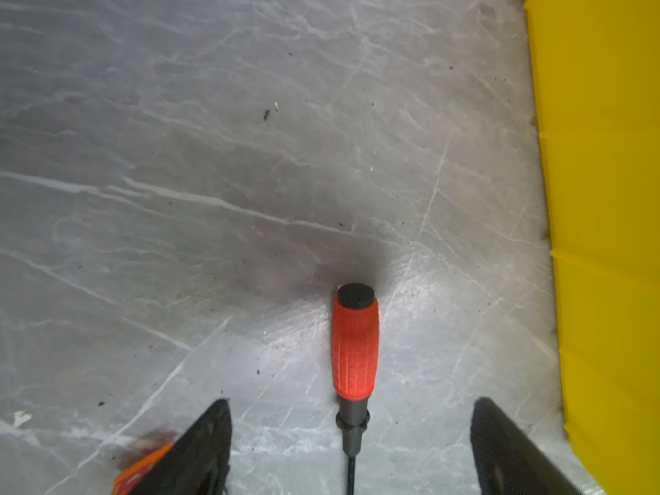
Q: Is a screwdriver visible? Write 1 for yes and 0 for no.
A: 1
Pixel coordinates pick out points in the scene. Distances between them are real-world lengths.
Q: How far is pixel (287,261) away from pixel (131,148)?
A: 0.067 m
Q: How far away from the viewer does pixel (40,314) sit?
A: 0.134 m
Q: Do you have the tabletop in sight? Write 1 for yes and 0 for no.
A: 1
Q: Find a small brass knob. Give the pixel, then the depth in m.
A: The camera can't see the small brass knob from here.
